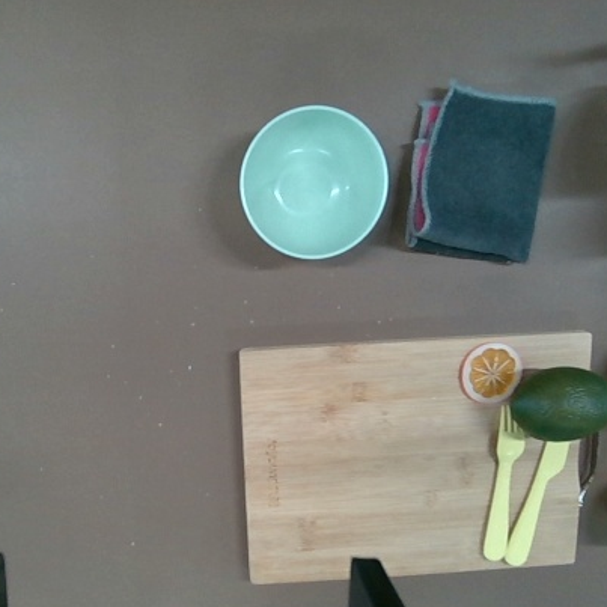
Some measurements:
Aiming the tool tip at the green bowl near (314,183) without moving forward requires 94 millimeters right and 173 millimeters up.
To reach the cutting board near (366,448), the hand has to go right.
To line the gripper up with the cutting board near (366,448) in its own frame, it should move 152 millimeters right and 70 millimeters down.
